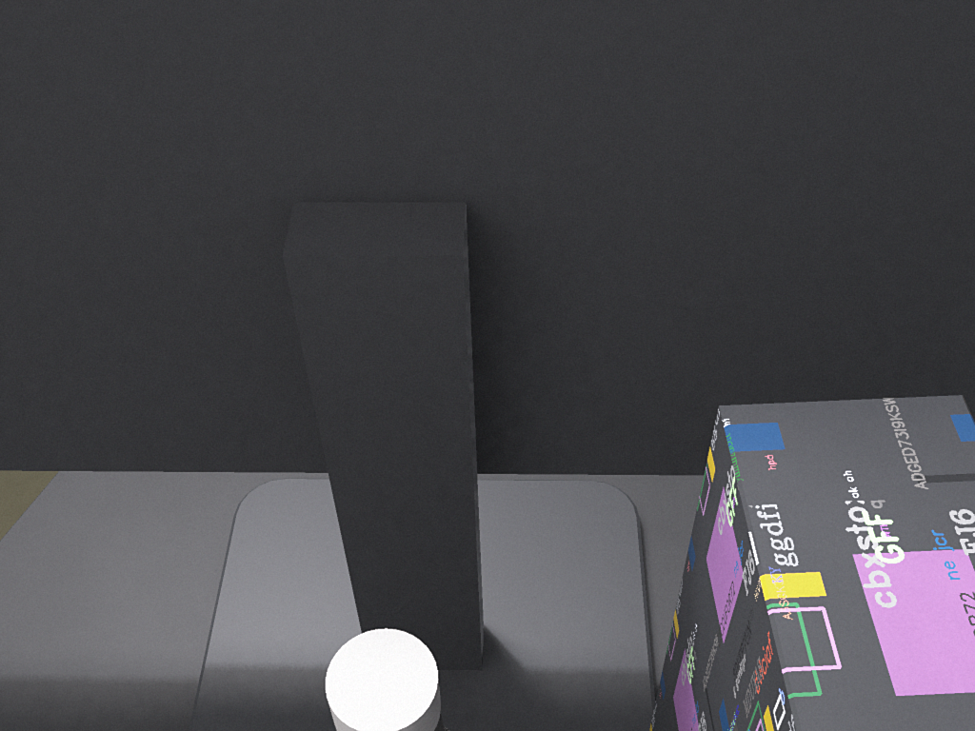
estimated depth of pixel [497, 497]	60.3 centimetres
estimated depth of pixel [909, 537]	23.2 centimetres
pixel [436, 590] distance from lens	48.0 centimetres
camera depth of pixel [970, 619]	21.9 centimetres
